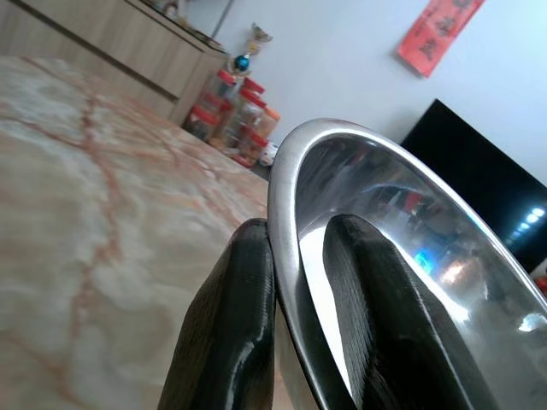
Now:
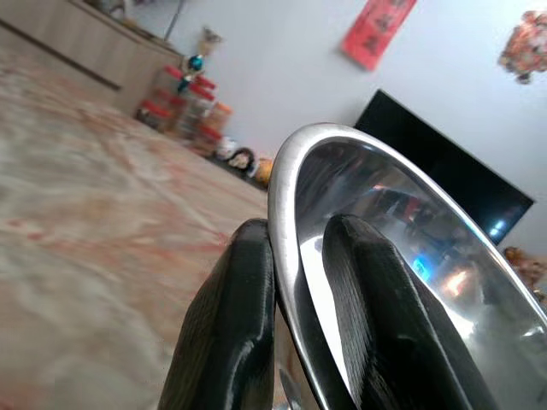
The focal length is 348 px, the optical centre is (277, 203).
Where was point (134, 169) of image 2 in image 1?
hidden
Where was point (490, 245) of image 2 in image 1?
moved
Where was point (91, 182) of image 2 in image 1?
hidden
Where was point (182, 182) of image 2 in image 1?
hidden
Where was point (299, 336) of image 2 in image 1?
moved
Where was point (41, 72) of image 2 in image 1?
[114, 93]
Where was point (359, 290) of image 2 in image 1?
on the gripper
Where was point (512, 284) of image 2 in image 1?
moved
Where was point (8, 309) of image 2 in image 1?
out of view
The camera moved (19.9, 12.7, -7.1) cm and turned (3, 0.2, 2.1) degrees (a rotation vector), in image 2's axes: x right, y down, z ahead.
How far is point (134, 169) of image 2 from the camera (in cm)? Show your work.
Same point in image 1: hidden, so can't triangulate
Depth by eye ≈ 60.0 cm
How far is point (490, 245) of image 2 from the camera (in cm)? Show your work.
Same point in image 1: it moved, so can't triangulate
Depth by eye ≈ 18.5 cm
